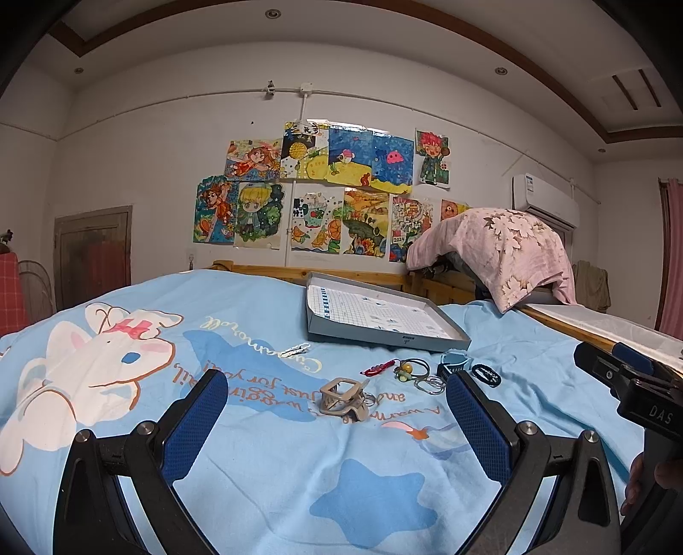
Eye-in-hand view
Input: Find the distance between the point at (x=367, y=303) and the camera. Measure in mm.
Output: 635 mm
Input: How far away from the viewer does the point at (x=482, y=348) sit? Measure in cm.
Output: 50.5 cm
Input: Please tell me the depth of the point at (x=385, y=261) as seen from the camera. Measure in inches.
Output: 57.2 in
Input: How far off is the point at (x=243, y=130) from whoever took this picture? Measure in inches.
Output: 46.9 in
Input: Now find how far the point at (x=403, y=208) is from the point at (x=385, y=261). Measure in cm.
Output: 32.2 cm
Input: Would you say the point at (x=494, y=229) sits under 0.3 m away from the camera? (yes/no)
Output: no
